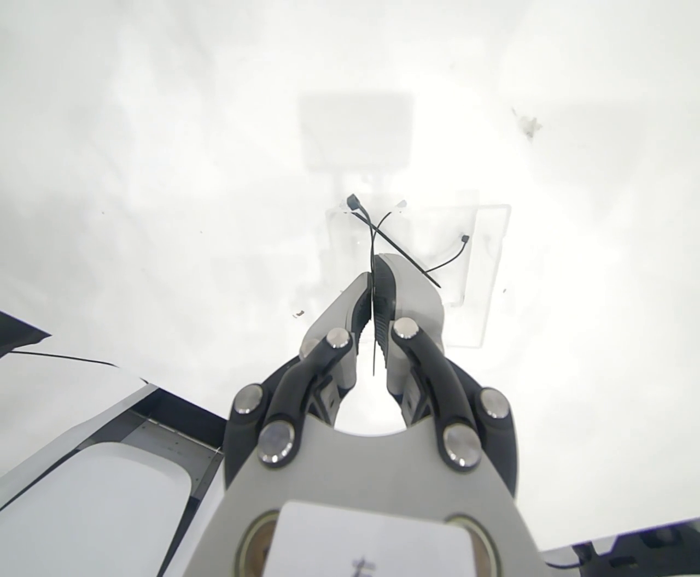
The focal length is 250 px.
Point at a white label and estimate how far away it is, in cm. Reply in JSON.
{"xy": [317, 540], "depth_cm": 4.4}
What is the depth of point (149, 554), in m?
0.25
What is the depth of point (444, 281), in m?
0.18
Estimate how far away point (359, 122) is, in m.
0.14
